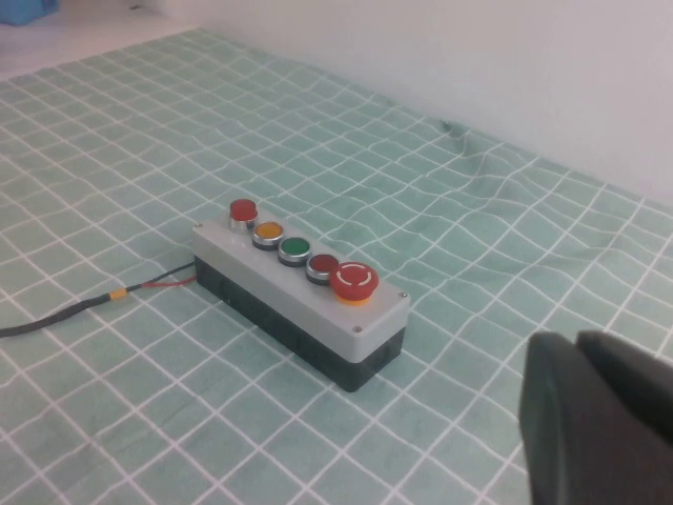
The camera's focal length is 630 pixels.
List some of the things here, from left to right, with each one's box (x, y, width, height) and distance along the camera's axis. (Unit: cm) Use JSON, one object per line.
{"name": "black cable", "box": [0, 262, 195, 76], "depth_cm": 57.5}
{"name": "push button control box", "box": [192, 200, 218, 191], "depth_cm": 49.9}

